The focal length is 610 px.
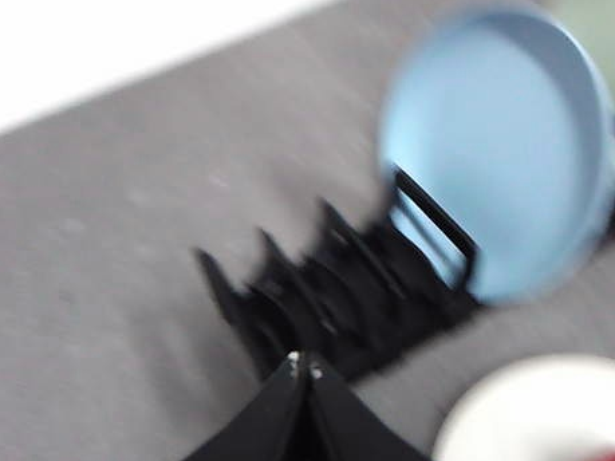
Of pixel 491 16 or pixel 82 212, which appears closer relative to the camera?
pixel 491 16

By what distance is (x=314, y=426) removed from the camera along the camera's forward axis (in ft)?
0.341

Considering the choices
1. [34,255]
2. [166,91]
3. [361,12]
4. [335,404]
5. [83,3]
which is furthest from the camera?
[361,12]

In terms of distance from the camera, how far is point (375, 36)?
0.730 metres

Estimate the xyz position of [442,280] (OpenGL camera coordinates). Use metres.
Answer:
(0.105, -0.039, -0.469)

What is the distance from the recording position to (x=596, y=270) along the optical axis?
48.3 centimetres

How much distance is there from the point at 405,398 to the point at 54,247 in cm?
35.7

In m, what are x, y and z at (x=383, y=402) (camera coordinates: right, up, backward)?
(0.055, -0.123, -0.431)

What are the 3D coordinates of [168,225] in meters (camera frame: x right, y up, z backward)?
(-0.132, 0.004, -0.577)

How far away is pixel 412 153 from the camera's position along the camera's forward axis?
0.508m

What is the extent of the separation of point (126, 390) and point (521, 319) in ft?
1.005

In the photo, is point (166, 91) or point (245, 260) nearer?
point (245, 260)

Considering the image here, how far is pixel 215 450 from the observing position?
8.8cm

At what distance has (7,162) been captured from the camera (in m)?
0.666

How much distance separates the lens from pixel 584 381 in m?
0.408

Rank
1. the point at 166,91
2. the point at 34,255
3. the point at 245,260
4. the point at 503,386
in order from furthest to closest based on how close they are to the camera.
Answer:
1. the point at 166,91
2. the point at 34,255
3. the point at 245,260
4. the point at 503,386

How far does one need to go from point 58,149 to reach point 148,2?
193 millimetres

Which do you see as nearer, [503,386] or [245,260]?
[503,386]

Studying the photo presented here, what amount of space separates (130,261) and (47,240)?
0.095 meters

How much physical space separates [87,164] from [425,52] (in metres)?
0.373

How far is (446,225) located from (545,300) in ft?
0.347

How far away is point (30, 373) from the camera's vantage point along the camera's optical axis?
484 mm

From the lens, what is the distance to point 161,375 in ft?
1.535
